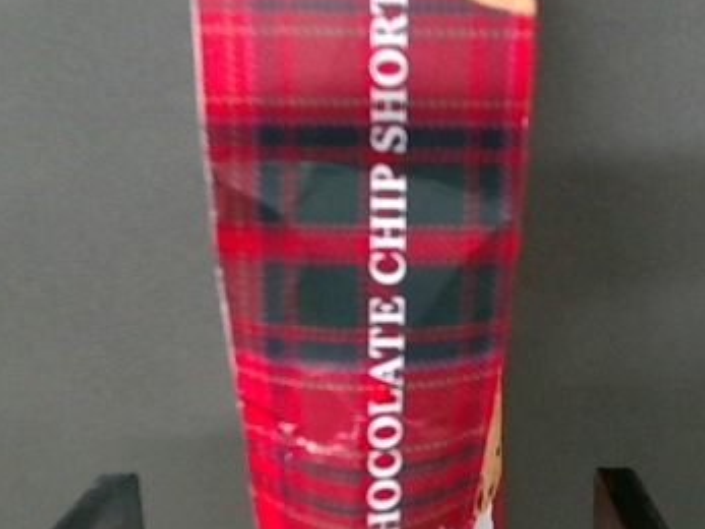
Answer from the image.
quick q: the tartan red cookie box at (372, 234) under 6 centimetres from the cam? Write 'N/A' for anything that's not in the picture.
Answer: no
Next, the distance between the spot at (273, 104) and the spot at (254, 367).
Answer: 3 centimetres
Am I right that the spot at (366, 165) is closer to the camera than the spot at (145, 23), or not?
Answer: yes
